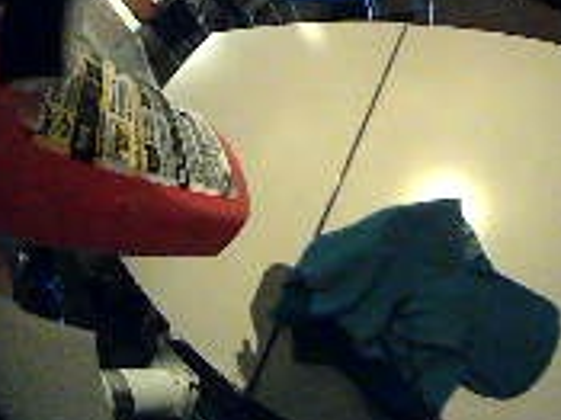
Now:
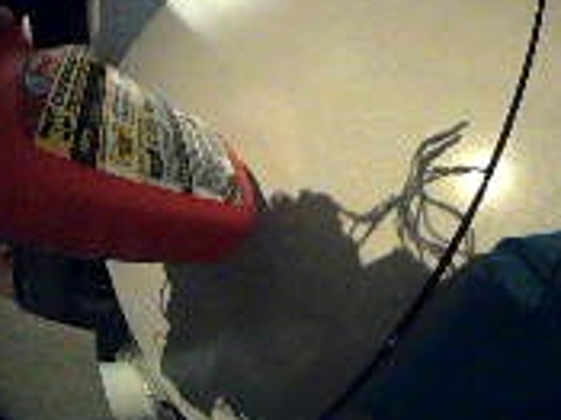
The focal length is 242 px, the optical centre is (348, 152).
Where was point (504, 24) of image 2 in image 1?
[337, 158]
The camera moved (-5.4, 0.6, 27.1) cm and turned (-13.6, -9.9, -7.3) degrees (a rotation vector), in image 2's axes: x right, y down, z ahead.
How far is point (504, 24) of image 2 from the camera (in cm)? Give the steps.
In image 1: (337, 158)
Lens distortion: too large to triangulate
Depth ≈ 14.3 cm
